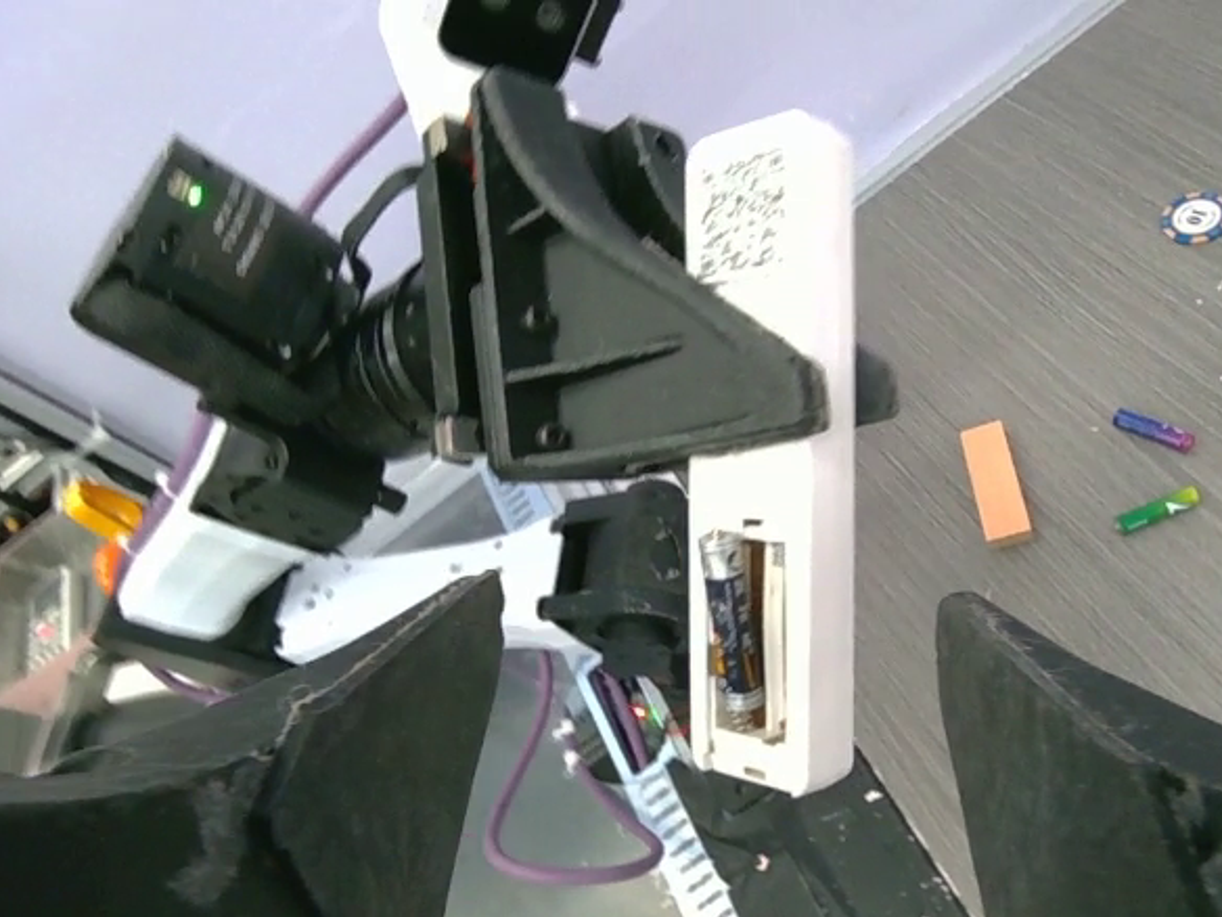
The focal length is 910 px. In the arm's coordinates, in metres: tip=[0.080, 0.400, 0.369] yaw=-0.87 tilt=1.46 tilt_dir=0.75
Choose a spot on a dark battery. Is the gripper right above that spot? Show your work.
Dark battery: at (725, 545)
Spot straight below the gripper: (1051, 911)
Offset right in the image: about -0.018 m
Offset up in the image: about 0.037 m
Image right, in the arm's axes = (cos(yaw), sin(yaw)) = (cos(-0.87), sin(-0.87)) = (0.645, -0.764)
Image up, in the arm's axes = (-sin(yaw), cos(yaw)) = (0.764, 0.645)
Move = offset right * image right + offset up * image up = -0.018 * (0.645, -0.764) + 0.037 * (0.764, 0.645) = (0.017, 0.038) m
Goal = tip + move = (0.080, 0.400) + (0.017, 0.038) = (0.097, 0.438) m
Distance to move = sqrt(0.017^2 + 0.038^2) = 0.042 m
Lined up (within 0.02 m)? 0.042 >= 0.02, so no
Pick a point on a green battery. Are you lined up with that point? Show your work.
Green battery: at (1187, 497)
Spot straight below the gripper: (1051, 911)
Offset right in the image: about 0.107 m
Offset up in the image: about 0.194 m
Image right, in the arm's axes = (cos(yaw), sin(yaw)) = (cos(-0.87), sin(-0.87)) = (0.645, -0.764)
Image up, in the arm's axes = (-sin(yaw), cos(yaw)) = (0.764, 0.645)
Move = offset right * image right + offset up * image up = 0.107 * (0.645, -0.764) + 0.194 * (0.764, 0.645) = (0.217, 0.043) m
Goal = tip + move = (0.080, 0.400) + (0.217, 0.043) = (0.297, 0.443) m
Distance to move = sqrt(0.217^2 + 0.043^2) = 0.221 m
Lined up (within 0.02 m)? 0.221 >= 0.02, so no
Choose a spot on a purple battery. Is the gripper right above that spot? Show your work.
Purple battery: at (1137, 423)
Spot straight below the gripper: (1051, 911)
Offset right in the image: about 0.094 m
Offset up in the image: about 0.244 m
Image right, in the arm's axes = (cos(yaw), sin(yaw)) = (cos(-0.87), sin(-0.87)) = (0.645, -0.764)
Image up, in the arm's axes = (-sin(yaw), cos(yaw)) = (0.764, 0.645)
Move = offset right * image right + offset up * image up = 0.094 * (0.645, -0.764) + 0.244 * (0.764, 0.645) = (0.247, 0.086) m
Goal = tip + move = (0.080, 0.400) + (0.247, 0.086) = (0.327, 0.486) m
Distance to move = sqrt(0.247^2 + 0.086^2) = 0.262 m
Lined up (within 0.02 m)? 0.262 >= 0.02, so no
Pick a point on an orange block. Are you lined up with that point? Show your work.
Orange block: at (997, 482)
Spot straight below the gripper: (1051, 911)
Offset right in the image: about 0.014 m (measured in the arm's xy plane; from this camera angle, the point appears left of the landing spot)
Offset up in the image: about 0.224 m
Image right, in the arm's axes = (cos(yaw), sin(yaw)) = (cos(-0.87), sin(-0.87)) = (0.645, -0.764)
Image up, in the arm's axes = (-sin(yaw), cos(yaw)) = (0.764, 0.645)
Move = offset right * image right + offset up * image up = 0.014 * (0.645, -0.764) + 0.224 * (0.764, 0.645) = (0.180, 0.134) m
Goal = tip + move = (0.080, 0.400) + (0.180, 0.134) = (0.260, 0.534) m
Distance to move = sqrt(0.180^2 + 0.134^2) = 0.224 m
Lined up (within 0.02 m)? 0.224 >= 0.02, so no
